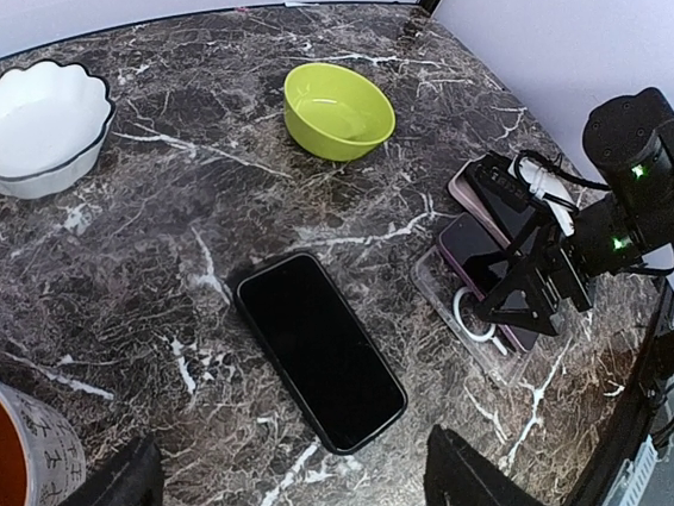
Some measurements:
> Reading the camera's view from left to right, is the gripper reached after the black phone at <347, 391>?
no
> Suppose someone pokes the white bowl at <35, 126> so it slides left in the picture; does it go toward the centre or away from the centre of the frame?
away from the centre
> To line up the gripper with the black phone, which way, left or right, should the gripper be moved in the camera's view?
right
